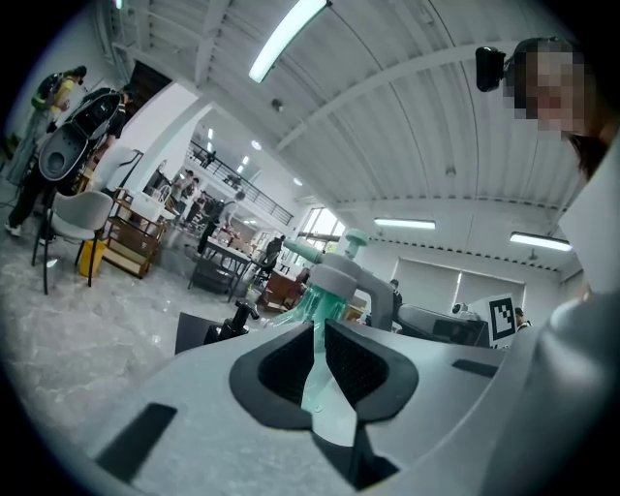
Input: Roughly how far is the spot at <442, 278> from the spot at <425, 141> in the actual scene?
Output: I'd say 3.286m.
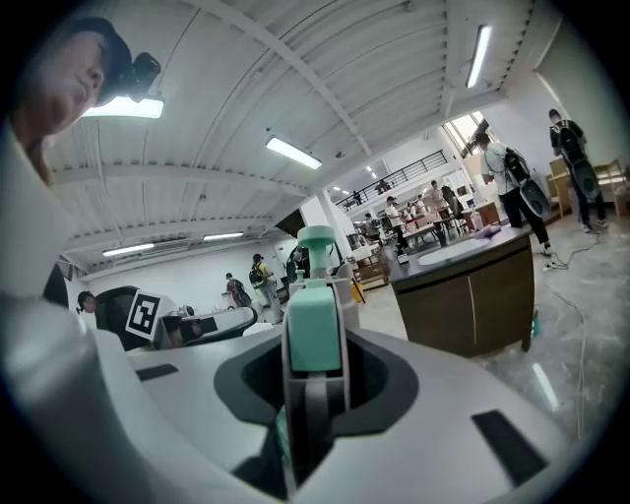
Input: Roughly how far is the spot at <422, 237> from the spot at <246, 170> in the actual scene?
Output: I'd say 3.620m.
